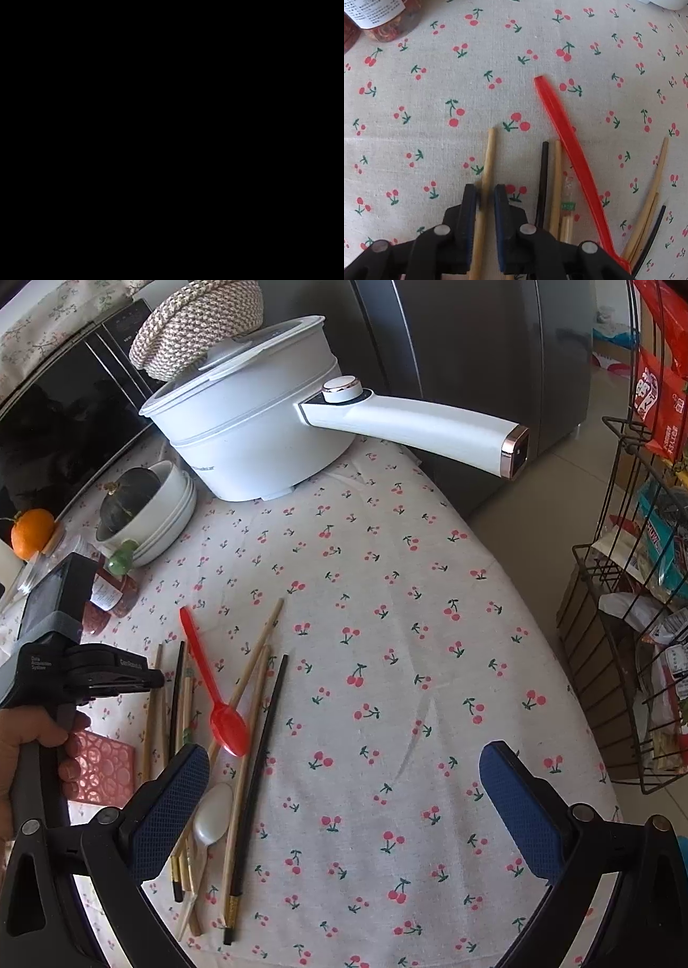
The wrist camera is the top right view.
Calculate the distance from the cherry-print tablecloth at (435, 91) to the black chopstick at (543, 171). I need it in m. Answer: Just about 0.088 meters.
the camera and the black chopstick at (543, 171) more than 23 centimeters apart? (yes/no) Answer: No
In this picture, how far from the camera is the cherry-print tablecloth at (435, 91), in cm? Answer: Maybe 12.5 centimeters.
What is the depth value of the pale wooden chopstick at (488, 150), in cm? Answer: Roughly 12.5 centimeters from the viewpoint.
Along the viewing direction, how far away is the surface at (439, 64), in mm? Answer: 127 millimeters from the camera.
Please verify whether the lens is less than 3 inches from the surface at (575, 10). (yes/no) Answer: No
